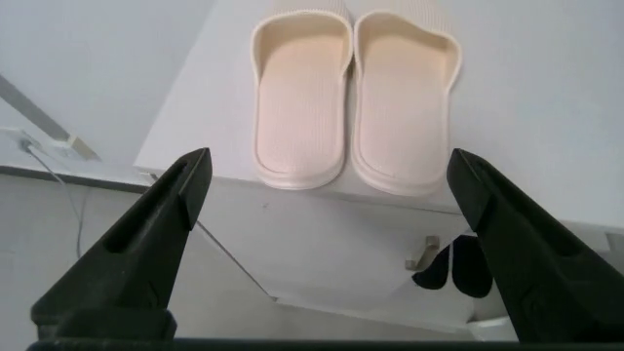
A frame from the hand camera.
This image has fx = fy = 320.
| distance from camera to pixel (x=276, y=30) (centimeters) | 32.8 |
